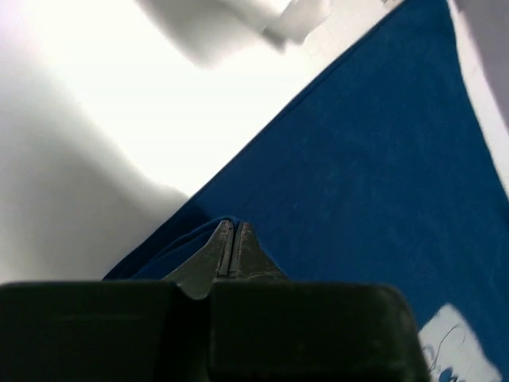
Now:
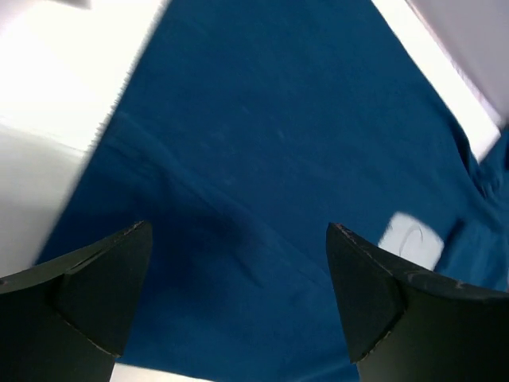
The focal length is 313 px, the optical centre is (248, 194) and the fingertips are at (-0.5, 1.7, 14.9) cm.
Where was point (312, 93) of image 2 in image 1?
[409, 170]
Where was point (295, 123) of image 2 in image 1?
[388, 188]
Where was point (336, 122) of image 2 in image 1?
[420, 200]
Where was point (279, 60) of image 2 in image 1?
[392, 135]
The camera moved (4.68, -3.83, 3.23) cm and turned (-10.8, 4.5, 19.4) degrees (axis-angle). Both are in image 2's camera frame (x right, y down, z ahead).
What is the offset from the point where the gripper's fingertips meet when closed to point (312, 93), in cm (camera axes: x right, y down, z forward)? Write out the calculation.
Match in image 1: (409, 170)
Lens distortion: small
With the camera's turn undone = (409, 170) rotated by (10.8, -4.5, -19.4) degrees = (359, 62)
Disparity in x = 359 - 312 = 47 px
Pixels from centre = 359 - 248 = 111 px
Depth = (focal length · move right - pixels from centre · move ahead) / disparity = (313 · 4.68 - 111 · 3.23) / 47 = (1464.84 - 358.53) / 47 = 1106.31 / 47 = 23.5 cm
Right of the camera = (x - centre x) · depth / focal length = (312 - 248) · 23.5 / 313 = 4.8 cm
Down from the camera = (y - centre y) · depth / focal length = (93 - 194) · 23.5 / 313 = -7.6 cm
From the fingertips = (right, down, depth) - fingertips = (4.8, -7.6, 23.5) - (-0.5, 1.7, 14.9) = (5.3, -9.3, 8.6) cm
Between the fingers? no
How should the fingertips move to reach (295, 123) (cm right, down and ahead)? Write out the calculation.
Match in image 1: (388, 188)
Lens distortion: small
With the camera's turn undone = (388, 188) rotated by (10.8, -4.5, -19.4) degrees = (344, 87)
Disparity in x = 344 - 295 = 49 px
Pixels from centre = 344 - 248 = 96 px
Depth = (focal length · move right - pixels from centre · move ahead) / disparity = (313 · 4.68 - 96 · 3.23) / 49 = (1464.84 - 310.08) / 49 = 1154.76 / 49 = 23.6 cm
Right of the camera = (x - centre x) · depth / focal length = (295 - 248) · 23.6 / 313 = 3.5 cm
Down from the camera = (y - centre y) · depth / focal length = (123 - 194) · 23.6 / 313 = -5.4 cm
From the fingertips = (right, down, depth) - fingertips = (3.5, -5.4, 23.6) - (-0.5, 1.7, 14.9) = (4.0, -7.1, 8.7) cm
Between the fingers? no
